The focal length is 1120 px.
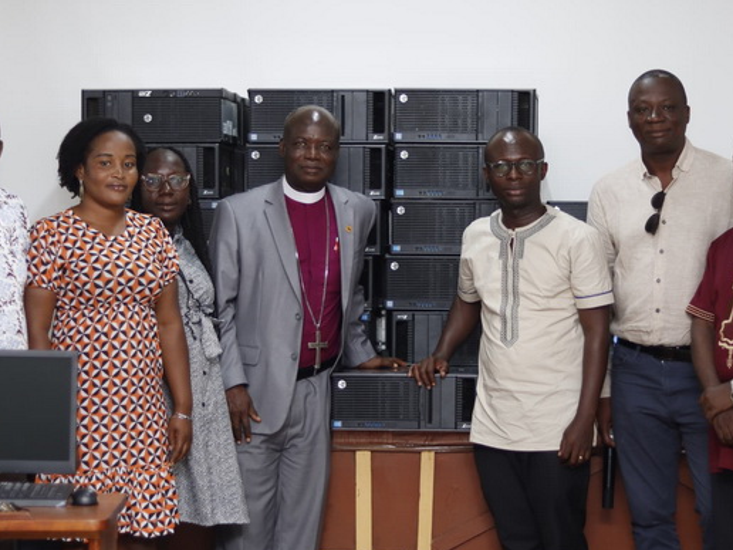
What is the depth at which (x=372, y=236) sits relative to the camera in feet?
13.3

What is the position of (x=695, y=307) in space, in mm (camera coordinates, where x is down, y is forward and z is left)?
(95, 3221, -952)

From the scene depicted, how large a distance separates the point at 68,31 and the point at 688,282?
2790mm

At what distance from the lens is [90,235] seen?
310 centimetres

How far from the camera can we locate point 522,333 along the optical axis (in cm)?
343

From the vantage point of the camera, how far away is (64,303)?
311cm

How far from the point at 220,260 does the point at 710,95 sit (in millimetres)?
2187

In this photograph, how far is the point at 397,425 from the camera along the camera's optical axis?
12.3ft

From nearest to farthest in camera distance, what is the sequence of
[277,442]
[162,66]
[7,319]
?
[7,319] → [277,442] → [162,66]

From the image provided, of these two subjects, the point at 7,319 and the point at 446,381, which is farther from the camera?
the point at 446,381

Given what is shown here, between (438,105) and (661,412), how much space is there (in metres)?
1.33

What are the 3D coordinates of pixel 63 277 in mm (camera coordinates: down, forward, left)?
(7, 3091, 821)

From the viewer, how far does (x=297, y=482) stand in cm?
364

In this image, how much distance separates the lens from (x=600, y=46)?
178 inches

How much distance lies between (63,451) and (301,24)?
95.3 inches

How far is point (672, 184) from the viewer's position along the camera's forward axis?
11.3ft

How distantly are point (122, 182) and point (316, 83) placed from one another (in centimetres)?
161

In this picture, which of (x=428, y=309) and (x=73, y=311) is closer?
(x=73, y=311)

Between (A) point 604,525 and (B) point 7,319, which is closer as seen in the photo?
(B) point 7,319

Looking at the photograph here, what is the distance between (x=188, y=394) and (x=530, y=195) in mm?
1186

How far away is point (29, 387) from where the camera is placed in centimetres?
275

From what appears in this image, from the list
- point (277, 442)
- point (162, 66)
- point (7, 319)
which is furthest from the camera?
point (162, 66)

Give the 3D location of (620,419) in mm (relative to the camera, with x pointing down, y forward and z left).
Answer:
(450, 3472, -788)
